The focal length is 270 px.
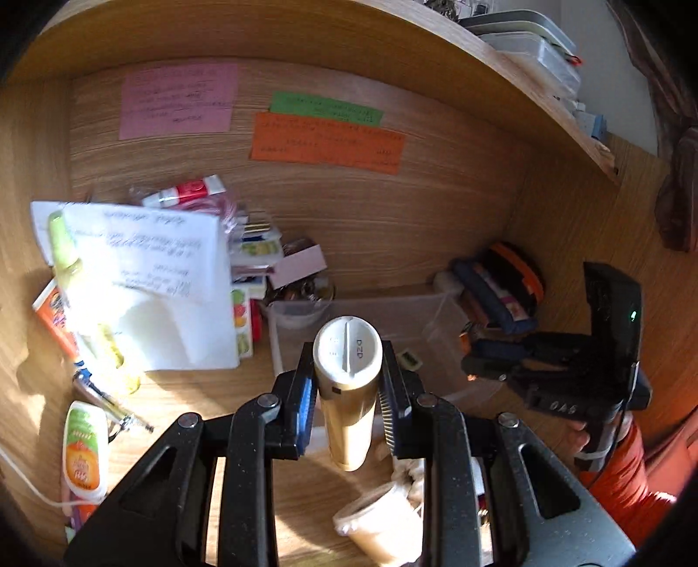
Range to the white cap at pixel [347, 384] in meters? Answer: 0.092
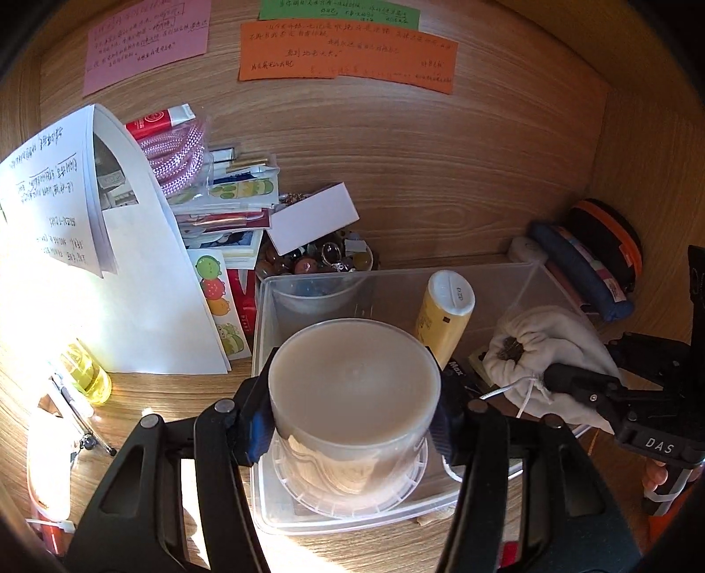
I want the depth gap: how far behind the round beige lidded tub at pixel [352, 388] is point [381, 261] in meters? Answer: 0.245
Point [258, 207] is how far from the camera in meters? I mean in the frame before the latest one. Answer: 0.299
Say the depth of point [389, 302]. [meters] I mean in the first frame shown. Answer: 0.335
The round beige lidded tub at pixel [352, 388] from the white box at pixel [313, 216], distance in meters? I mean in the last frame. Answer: 0.149
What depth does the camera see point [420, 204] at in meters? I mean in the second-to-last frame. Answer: 0.403
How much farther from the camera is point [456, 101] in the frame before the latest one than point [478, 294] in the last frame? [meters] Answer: 0.035
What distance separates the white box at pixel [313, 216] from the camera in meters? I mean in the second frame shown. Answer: 0.191
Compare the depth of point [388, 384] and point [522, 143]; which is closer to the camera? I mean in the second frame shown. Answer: point [388, 384]
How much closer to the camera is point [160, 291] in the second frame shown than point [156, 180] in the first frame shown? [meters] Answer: 0.081
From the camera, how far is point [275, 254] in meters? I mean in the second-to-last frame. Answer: 0.253
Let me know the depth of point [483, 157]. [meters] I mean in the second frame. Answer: 0.256
